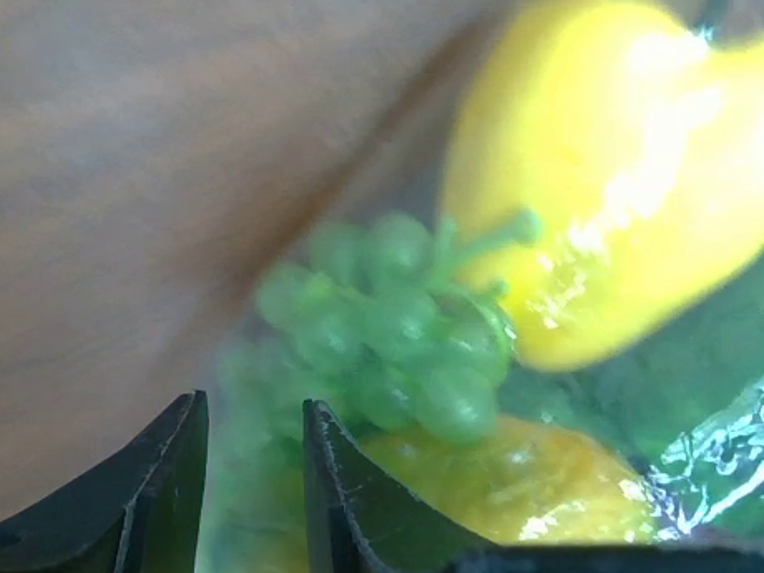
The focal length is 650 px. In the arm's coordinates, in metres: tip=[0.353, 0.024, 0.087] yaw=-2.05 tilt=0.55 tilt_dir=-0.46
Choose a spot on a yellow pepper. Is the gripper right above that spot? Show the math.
Yellow pepper: at (650, 140)
Spot straight below the gripper: (264, 316)
Gap right in the image ≈ 0.082 m
Gap up in the image ≈ 0.061 m
Image right, in the arm's axes = (cos(yaw), sin(yaw)) = (cos(-2.05), sin(-2.05)) = (-0.461, -0.887)
Image up, in the arm's axes = (-sin(yaw), cos(yaw)) = (0.887, -0.461)
Move = gap right × image right + gap up × image up = 0.082 × (-0.461, -0.887) + 0.061 × (0.887, -0.461) = (0.016, -0.101) m
Target = tip + move = (0.353, 0.024) + (0.016, -0.101) = (0.369, -0.077) m
Length of the move = √(0.016² + (-0.101)²) = 0.102 m
Lined up (within 0.02 m)? 0.102 ≥ 0.02, so no
